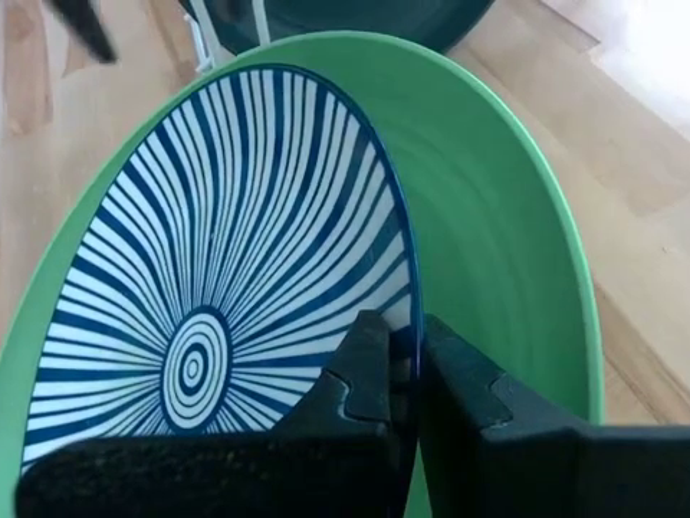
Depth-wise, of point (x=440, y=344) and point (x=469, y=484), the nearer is point (x=469, y=484).
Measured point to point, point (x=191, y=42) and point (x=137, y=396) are 25.2 centimeters apart.
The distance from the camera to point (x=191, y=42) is 32.9 centimeters.
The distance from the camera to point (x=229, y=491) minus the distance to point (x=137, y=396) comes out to -14.6 centimeters.
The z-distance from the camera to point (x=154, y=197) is 19.5 centimeters.
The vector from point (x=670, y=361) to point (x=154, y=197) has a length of 20.4 centimeters.
